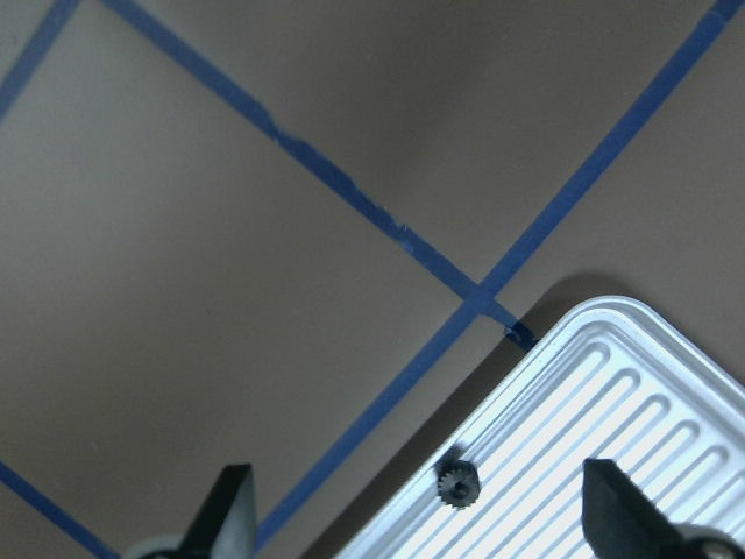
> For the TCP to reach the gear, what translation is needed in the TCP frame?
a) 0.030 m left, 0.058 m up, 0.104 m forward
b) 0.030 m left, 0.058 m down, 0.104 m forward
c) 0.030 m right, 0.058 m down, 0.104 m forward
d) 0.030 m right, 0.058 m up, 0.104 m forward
c
